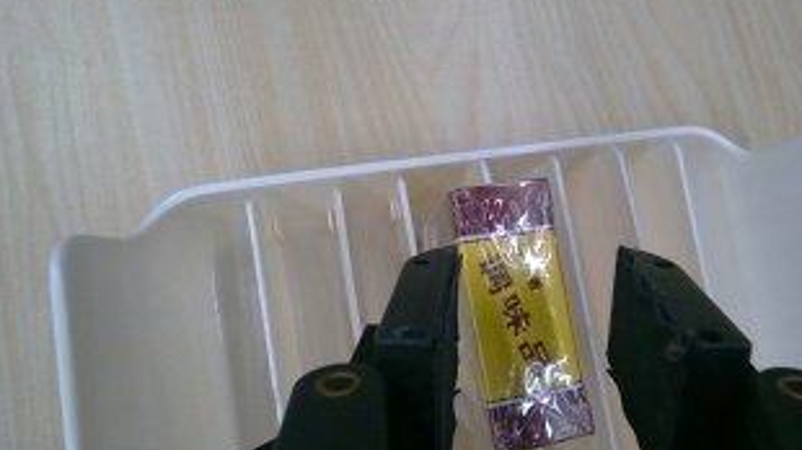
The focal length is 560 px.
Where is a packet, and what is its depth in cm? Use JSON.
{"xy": [503, 215], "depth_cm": 12.4}
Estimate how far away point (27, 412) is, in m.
0.208
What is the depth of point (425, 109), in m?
0.257
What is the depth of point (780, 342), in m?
0.220
